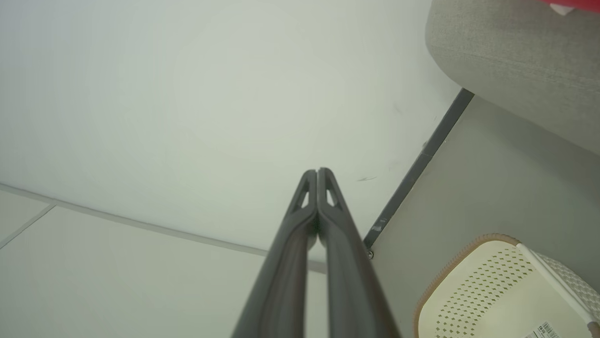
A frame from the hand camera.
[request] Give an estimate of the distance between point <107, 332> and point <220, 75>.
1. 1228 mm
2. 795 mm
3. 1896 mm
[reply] 2.
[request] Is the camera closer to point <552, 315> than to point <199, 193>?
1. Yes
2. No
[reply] 1.
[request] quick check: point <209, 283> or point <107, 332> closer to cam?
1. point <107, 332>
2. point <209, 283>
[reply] 1.
